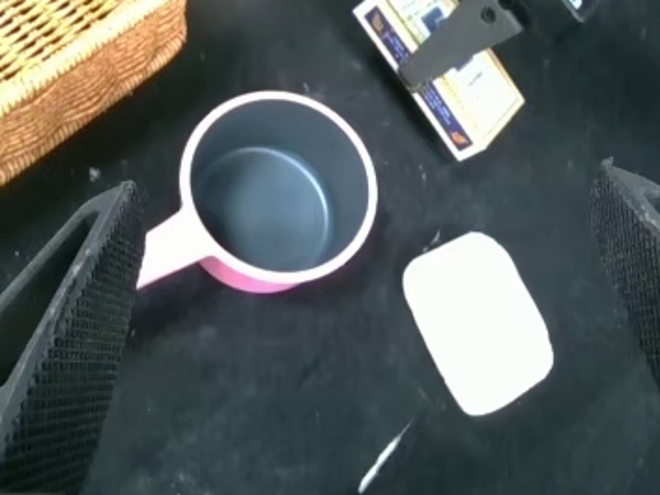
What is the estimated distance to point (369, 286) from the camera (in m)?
0.317

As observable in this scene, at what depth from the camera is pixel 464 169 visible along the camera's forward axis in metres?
0.351

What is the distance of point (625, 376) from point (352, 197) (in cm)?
19.7

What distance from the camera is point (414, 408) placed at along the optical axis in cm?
31.0

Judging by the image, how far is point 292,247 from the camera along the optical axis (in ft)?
1.007

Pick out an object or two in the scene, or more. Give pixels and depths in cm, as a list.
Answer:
- white soap bar [479, 324]: 31.0 cm
- pot [281, 195]: 31.0 cm

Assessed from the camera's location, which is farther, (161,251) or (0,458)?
(161,251)

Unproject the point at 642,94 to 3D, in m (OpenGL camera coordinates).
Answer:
(0.215, 0.106, -0.414)

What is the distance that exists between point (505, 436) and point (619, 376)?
0.274ft

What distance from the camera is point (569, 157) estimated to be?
0.379 metres

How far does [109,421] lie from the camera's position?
26.8cm

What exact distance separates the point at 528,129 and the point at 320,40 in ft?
0.460

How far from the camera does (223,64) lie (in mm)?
317

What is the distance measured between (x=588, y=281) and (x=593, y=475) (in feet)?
0.351

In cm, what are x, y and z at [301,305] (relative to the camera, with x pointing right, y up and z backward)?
(-1.4, -2.9, -30.5)

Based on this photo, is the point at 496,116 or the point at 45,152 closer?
the point at 45,152

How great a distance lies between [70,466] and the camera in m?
0.081

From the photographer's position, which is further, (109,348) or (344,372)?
(344,372)
